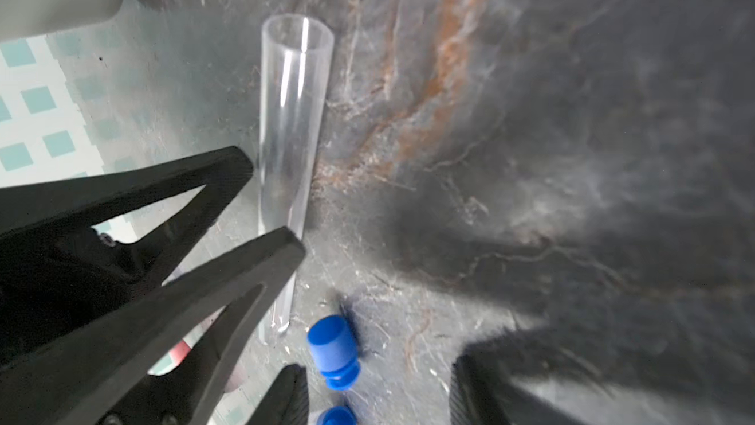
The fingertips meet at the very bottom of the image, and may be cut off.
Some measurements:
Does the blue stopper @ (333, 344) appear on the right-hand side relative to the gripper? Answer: Nope
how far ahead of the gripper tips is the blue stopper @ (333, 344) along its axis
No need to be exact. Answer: Something like 3 centimetres.
